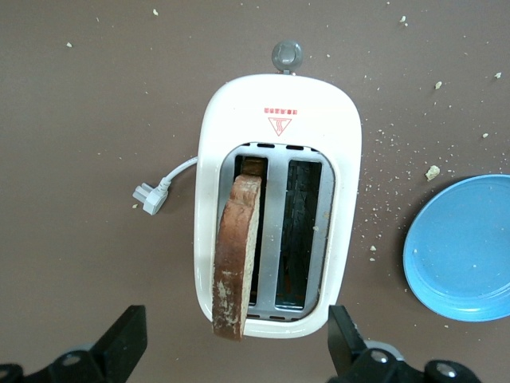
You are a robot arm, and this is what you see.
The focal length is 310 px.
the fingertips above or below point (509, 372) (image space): above
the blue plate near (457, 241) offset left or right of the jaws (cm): right by 27.5
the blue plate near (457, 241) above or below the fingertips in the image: above
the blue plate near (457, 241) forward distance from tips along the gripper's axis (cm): 24.1
